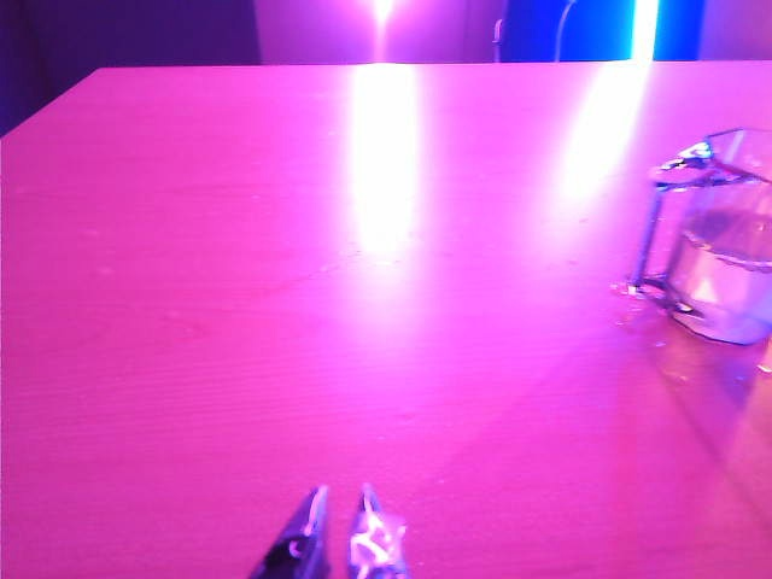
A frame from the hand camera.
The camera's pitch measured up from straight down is 54 degrees.
